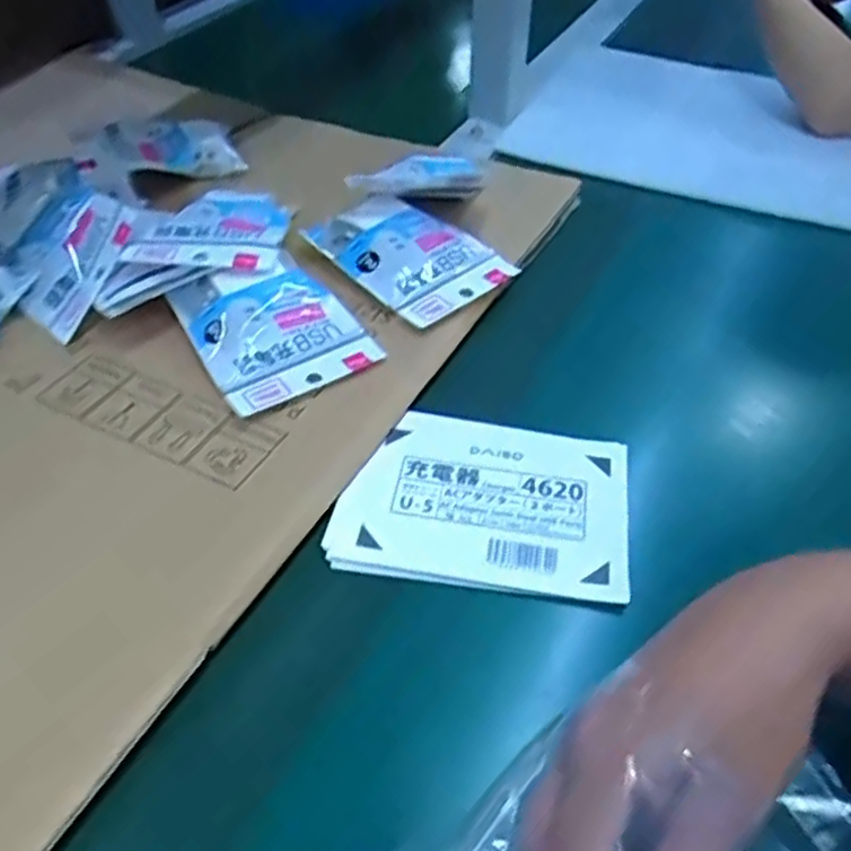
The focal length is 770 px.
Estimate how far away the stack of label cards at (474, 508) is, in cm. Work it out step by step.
Endpoints: (339, 496), (628, 533)
Physical size: about 15.8 cm
Size in the image = sqrt((628 - 339)^2 + (533 - 496)^2) = 291 px
Depth = focal length * physical size / size in the image = 770 * 15.8 / 291 = 41.8 cm
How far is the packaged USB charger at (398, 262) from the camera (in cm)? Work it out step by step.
Endpoints: (302, 233), (519, 271)
Physical size: about 15.3 cm
Size in the image = sqrt((519 - 302)^2 + (271 - 233)^2) = 220 px
Depth = focal length * physical size / size in the image = 770 * 15.3 / 220 = 53.5 cm
